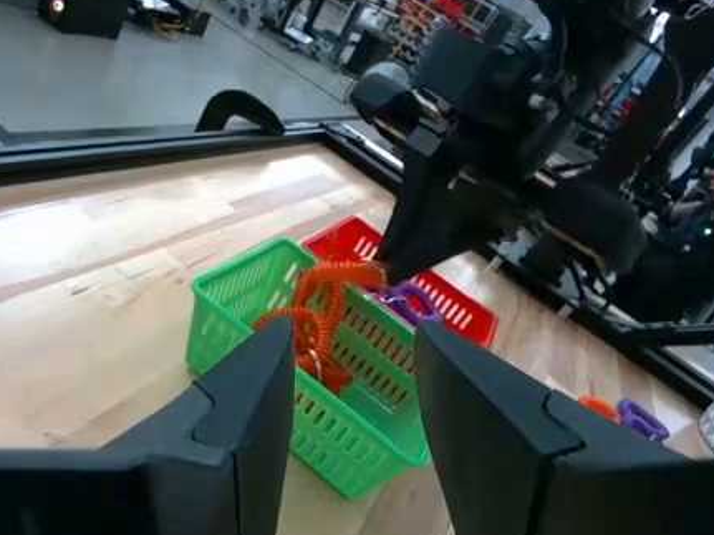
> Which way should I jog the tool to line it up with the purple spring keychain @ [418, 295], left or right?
Right.
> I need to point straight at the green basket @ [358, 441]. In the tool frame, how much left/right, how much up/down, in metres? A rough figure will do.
0.01 m right; 0.12 m down.
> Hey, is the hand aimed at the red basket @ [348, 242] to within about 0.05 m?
No.
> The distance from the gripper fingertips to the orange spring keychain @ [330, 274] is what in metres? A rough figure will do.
0.21 m.
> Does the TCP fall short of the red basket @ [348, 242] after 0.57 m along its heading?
No.
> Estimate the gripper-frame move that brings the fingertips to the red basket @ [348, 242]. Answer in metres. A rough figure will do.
0.01 m right; 0.09 m down; 0.34 m forward.
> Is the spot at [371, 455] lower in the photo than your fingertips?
Yes.
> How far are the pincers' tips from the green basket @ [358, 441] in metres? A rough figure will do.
0.17 m.
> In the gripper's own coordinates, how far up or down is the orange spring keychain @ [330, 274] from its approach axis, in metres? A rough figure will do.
0.06 m down.
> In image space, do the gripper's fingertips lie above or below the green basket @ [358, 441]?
Above.
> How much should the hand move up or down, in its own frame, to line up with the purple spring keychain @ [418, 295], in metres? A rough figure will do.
0.12 m down.
